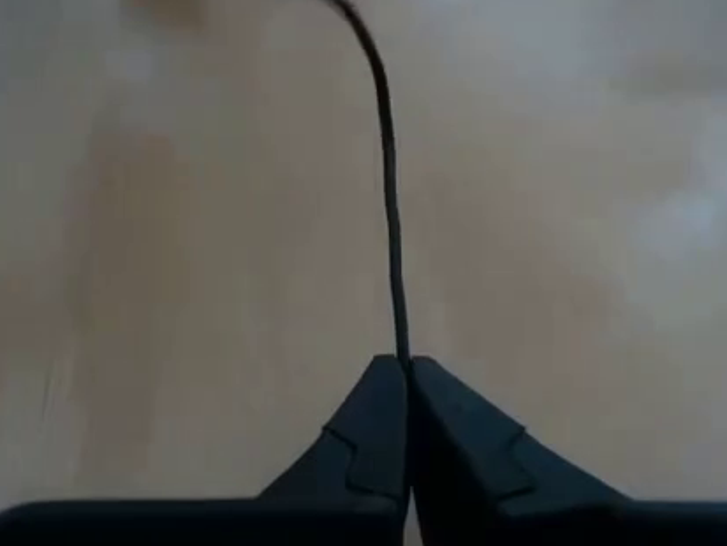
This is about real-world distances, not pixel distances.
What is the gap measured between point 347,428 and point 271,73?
167 mm

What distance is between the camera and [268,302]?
0.478 feet

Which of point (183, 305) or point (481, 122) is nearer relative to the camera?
point (183, 305)

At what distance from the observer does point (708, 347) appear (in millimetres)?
136

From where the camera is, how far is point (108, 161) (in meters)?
0.180

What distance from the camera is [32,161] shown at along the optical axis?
181 millimetres

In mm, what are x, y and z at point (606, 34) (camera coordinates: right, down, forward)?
(93, -92, 223)

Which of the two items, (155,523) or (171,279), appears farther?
(171,279)

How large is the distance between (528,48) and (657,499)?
165 millimetres

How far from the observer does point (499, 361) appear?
0.135 m

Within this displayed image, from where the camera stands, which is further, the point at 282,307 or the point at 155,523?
the point at 282,307

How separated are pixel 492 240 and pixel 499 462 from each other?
0.099 metres

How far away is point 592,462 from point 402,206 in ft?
0.274

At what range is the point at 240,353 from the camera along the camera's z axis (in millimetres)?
136

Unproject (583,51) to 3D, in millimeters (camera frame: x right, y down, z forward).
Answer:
(82, -82, 215)

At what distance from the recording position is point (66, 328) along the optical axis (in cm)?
14.1

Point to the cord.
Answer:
(388, 212)

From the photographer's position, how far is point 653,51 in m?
0.215
